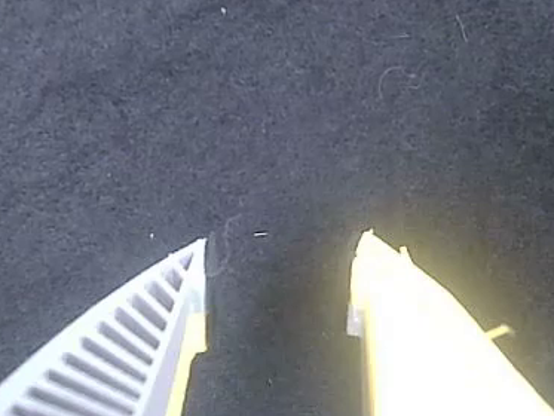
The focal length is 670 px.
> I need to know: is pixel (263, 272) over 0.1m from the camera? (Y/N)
Y
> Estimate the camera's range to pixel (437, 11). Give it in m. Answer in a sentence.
The camera's distance to pixel (437, 11) comes out to 0.148m.
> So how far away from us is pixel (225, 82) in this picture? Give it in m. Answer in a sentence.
The z-distance from the camera to pixel (225, 82) is 0.150m.
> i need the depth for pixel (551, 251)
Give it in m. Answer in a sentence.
The z-distance from the camera to pixel (551, 251) is 0.171m.
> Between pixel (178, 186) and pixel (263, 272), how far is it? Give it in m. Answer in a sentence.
The distance from pixel (263, 272) to pixel (178, 186) is 0.030m.
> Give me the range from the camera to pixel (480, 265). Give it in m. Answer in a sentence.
The range from the camera to pixel (480, 265) is 0.170m.
